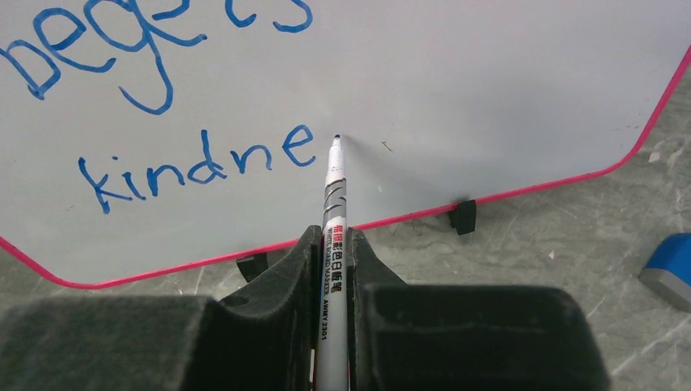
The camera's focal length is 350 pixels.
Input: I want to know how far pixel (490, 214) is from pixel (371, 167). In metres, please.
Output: around 0.125 m
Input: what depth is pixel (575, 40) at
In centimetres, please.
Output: around 17.9 cm
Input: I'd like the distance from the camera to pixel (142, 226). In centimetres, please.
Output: around 21.8 cm
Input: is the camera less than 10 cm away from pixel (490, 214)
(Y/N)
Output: N
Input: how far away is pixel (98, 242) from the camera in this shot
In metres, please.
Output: around 0.220 m
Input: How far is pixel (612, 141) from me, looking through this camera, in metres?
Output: around 0.236 m
